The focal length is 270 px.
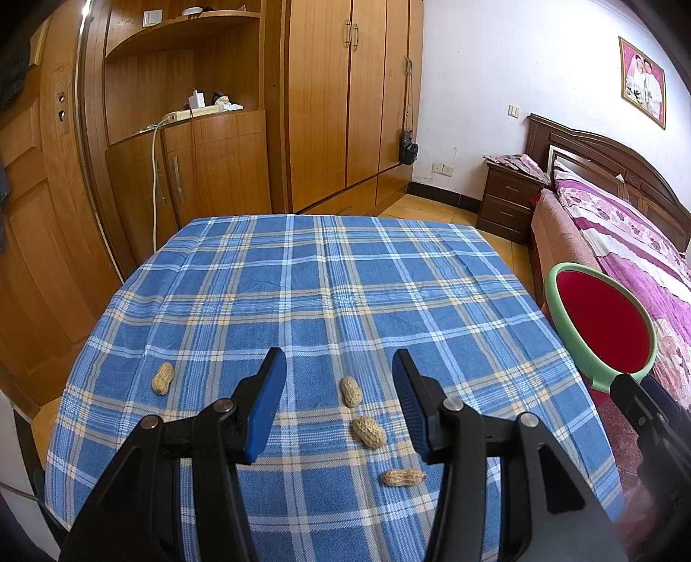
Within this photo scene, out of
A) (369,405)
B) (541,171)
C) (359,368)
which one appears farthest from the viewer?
(541,171)

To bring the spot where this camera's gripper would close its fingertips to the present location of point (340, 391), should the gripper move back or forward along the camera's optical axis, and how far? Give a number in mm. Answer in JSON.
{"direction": "forward", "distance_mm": 76}

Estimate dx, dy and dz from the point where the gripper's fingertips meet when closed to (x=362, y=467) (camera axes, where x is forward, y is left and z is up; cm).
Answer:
(2.6, -1.5, -9.3)

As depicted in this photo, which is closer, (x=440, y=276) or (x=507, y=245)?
(x=440, y=276)

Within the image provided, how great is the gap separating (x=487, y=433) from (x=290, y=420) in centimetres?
15.8

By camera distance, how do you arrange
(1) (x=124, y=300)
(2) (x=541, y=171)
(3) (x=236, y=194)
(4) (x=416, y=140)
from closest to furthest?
(1) (x=124, y=300), (3) (x=236, y=194), (2) (x=541, y=171), (4) (x=416, y=140)

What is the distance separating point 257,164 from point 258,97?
243mm

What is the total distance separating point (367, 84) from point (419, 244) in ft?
3.639

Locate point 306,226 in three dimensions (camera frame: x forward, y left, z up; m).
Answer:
(0.438, 0.059, 0.101)

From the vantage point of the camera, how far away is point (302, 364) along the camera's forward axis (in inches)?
8.92

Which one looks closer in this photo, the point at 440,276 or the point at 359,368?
the point at 359,368

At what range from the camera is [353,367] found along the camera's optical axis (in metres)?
0.226

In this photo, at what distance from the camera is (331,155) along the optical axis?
1.029 metres

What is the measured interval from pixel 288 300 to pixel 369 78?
1.277 meters

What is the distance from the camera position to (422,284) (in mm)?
325

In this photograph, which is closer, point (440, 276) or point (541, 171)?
point (440, 276)

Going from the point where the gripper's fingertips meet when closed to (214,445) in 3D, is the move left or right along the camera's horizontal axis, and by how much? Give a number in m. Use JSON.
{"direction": "left", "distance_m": 0.034}

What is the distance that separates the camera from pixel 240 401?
0.077 metres

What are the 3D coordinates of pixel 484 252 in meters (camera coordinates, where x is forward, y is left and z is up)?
(0.403, -0.243, 0.058)

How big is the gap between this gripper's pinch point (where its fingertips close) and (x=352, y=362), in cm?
10.5

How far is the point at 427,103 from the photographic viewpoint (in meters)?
1.702

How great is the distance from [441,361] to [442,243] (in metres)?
0.243

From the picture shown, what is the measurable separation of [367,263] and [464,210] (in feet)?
6.774

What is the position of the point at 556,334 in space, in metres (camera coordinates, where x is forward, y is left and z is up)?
(0.249, -0.271, -0.060)

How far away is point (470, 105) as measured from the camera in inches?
60.76

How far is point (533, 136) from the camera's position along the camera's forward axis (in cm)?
139.1

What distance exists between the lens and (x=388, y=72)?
113.2 centimetres
